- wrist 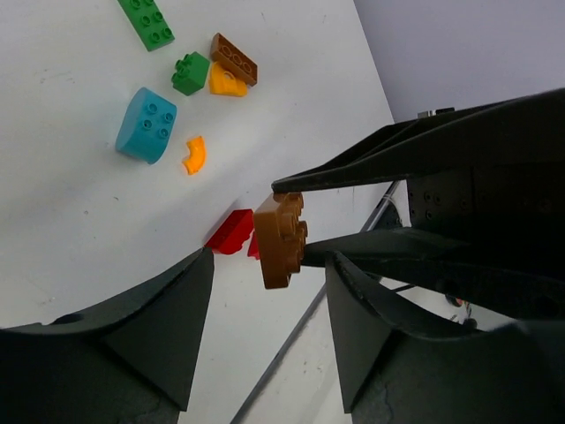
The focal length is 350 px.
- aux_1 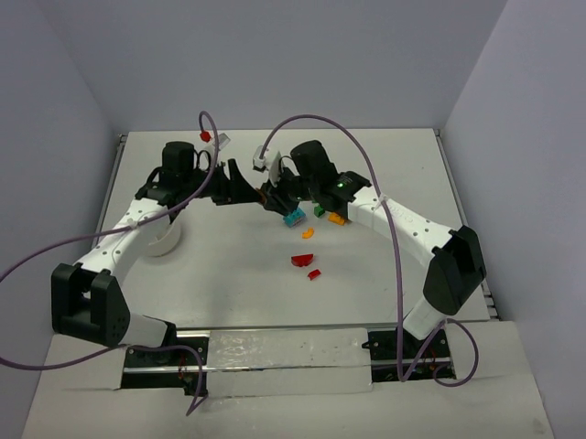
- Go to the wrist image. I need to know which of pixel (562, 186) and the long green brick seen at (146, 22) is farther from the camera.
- The long green brick seen at (146, 22)
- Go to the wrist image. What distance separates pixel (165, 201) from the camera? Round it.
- 0.35 m
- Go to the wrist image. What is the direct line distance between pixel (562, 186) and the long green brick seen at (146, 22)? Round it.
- 0.36 m
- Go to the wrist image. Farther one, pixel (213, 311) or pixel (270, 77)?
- Pixel (270, 77)
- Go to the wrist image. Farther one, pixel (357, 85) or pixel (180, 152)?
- Pixel (357, 85)
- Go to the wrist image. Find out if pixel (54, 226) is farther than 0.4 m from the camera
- Nope
